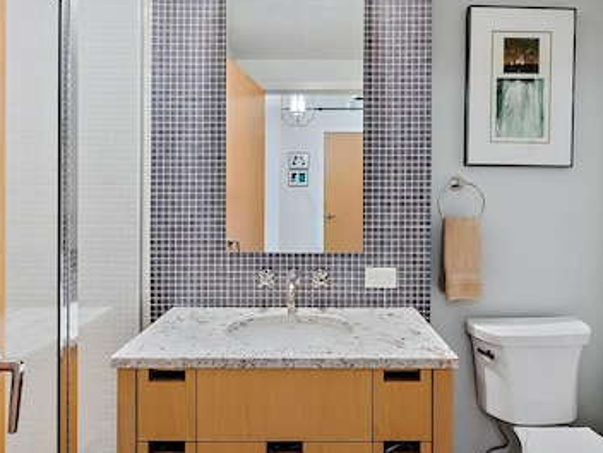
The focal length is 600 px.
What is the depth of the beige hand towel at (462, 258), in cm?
246.7
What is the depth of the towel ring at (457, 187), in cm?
260.2
